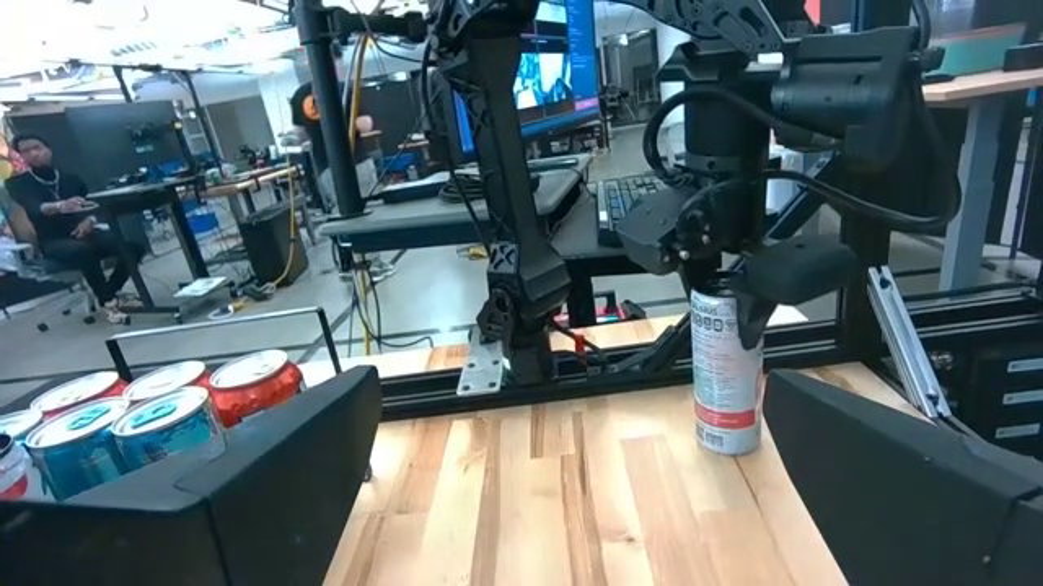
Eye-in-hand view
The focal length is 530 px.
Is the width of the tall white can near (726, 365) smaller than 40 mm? no
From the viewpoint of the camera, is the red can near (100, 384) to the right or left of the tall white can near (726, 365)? left
